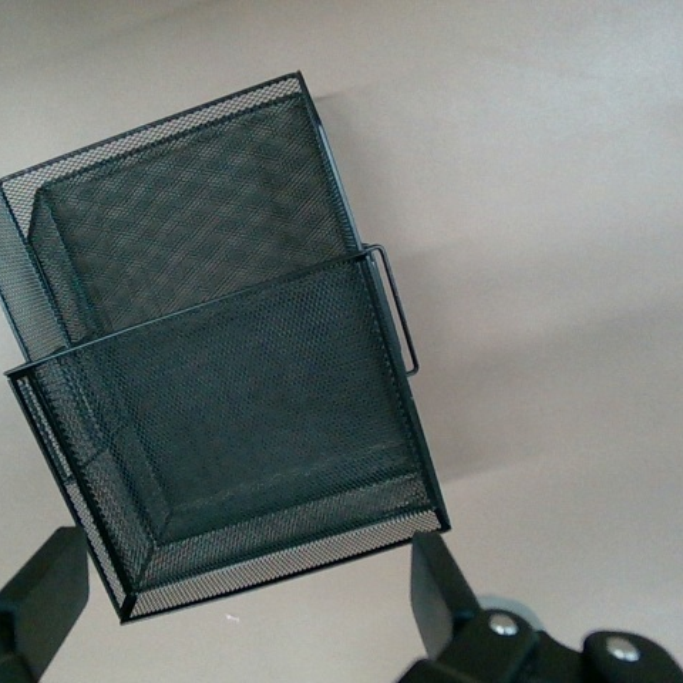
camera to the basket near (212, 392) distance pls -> Roughly 0.504 meters
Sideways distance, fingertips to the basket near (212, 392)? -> 0.058 meters left
